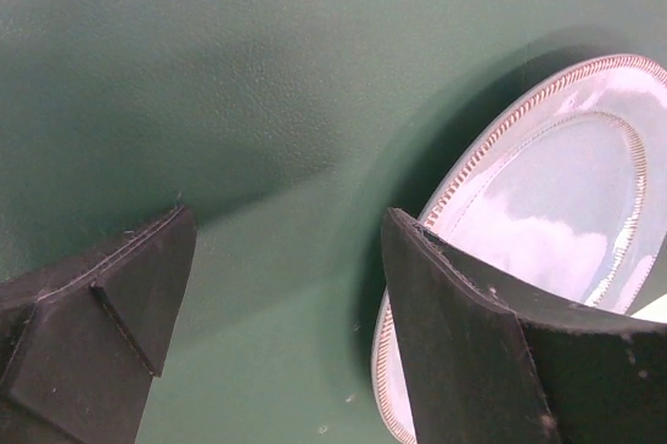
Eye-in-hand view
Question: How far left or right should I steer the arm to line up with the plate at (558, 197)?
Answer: In the left-right direction, the plate at (558, 197) is displaced from the claw by 13.6 cm right.

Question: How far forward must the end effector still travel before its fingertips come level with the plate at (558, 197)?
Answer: Looking down the gripper's axis, the fingertips are behind the plate at (558, 197) by 5.3 cm.

